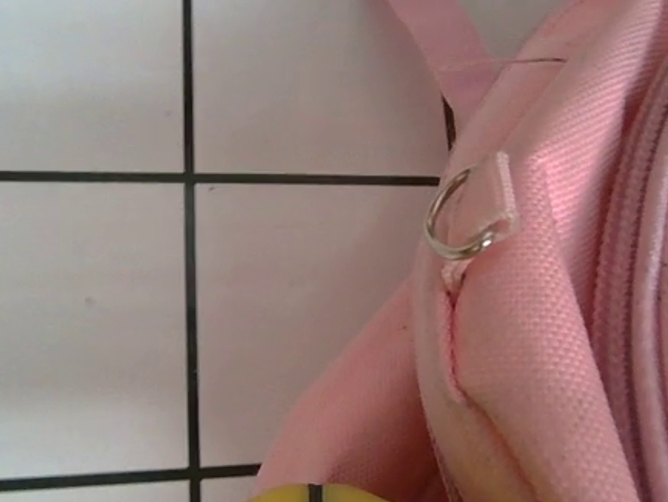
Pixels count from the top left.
The spot at column 527, row 379 or the spot at column 400, row 154, farther from camera?

The spot at column 400, row 154

Okay, how far behind the spot at column 434, row 370 does the spot at column 174, row 347 sit, in inches?

Around 4.5 inches

distance camera the spot at column 163, row 264
Give it in inches.

Around 8.0 inches

How far into the scene is the spot at column 139, row 160, counting from the camera, in inches?

Around 8.3 inches

How far from the spot at column 219, row 40 is the spot at column 434, row 370, in inches?

Around 7.3 inches

Depth to the spot at column 219, row 40, please. Give it in inches.

Around 9.1 inches

Based on this photo, what's the distance between the spot at column 527, row 379 and the spot at column 400, row 154, in inches?

Around 6.7 inches

